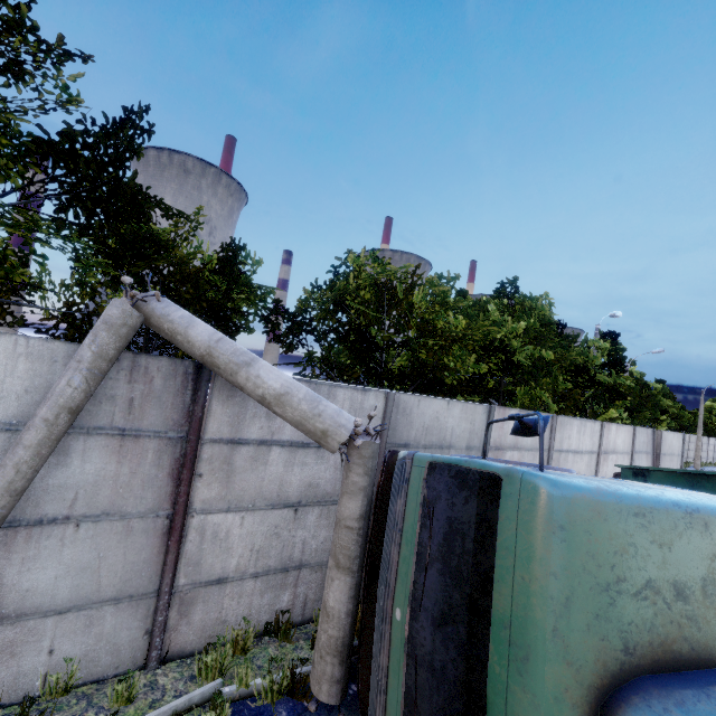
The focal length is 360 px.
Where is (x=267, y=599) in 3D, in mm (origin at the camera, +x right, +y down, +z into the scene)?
(-1286, 3443, 5113)

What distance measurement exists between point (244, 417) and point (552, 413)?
9017mm

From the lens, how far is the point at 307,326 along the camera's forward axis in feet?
35.2

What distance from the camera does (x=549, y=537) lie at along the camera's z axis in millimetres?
2297

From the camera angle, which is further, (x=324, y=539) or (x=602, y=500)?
(x=324, y=539)

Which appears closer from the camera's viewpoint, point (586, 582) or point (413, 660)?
point (586, 582)

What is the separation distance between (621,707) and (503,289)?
470 inches

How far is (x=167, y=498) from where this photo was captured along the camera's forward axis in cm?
439

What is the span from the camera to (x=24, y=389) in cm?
364

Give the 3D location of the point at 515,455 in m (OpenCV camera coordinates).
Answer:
(3.74, 2.33, 8.51)

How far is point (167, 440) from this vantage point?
4.38 metres

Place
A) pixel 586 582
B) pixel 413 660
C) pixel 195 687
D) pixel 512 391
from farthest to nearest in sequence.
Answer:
pixel 512 391, pixel 195 687, pixel 413 660, pixel 586 582

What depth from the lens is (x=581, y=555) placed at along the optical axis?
2.25 metres

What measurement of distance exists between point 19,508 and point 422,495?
407 centimetres

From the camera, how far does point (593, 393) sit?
16625mm

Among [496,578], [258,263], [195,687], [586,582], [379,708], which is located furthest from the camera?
[258,263]

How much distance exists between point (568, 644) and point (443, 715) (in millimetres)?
1580

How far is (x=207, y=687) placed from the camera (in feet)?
13.2

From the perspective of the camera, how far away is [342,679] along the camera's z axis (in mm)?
3980

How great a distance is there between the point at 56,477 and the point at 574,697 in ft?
15.8

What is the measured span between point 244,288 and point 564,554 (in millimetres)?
10901

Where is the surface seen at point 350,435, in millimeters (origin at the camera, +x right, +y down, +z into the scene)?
(-87, 932, 4289)

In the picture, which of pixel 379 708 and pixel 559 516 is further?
pixel 379 708
